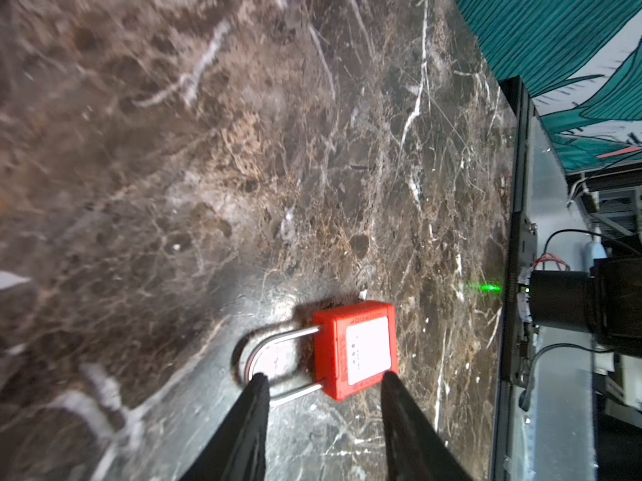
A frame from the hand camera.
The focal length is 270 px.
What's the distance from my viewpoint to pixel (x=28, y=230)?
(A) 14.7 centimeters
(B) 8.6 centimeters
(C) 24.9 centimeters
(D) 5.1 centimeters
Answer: B
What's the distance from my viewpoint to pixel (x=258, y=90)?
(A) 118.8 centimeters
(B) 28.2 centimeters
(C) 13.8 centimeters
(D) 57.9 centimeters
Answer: C
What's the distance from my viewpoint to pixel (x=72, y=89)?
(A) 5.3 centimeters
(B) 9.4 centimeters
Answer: B
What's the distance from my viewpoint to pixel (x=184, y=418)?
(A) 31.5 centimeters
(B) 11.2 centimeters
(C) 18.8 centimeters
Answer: B
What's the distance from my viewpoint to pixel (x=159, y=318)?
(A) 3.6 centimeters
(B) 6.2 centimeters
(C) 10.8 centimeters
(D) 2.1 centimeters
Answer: C
